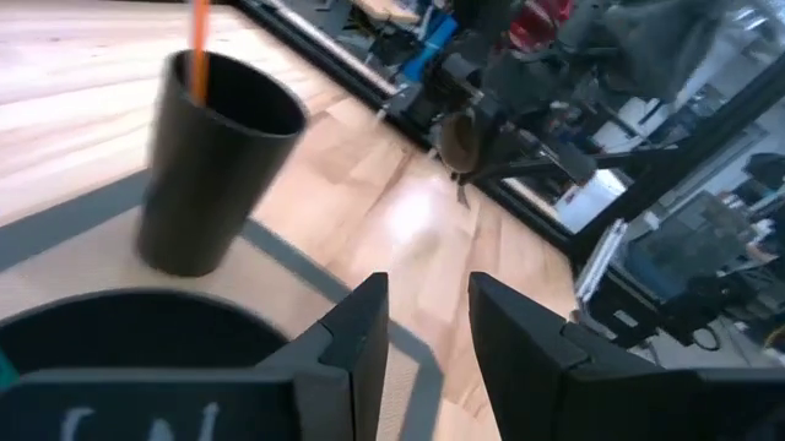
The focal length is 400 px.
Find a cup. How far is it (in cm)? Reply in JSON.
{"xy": [225, 141], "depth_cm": 19.3}
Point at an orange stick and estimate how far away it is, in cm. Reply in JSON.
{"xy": [198, 86], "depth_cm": 22.0}
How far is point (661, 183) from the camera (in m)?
0.599
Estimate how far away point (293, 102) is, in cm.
24.5
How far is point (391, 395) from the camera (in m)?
0.292
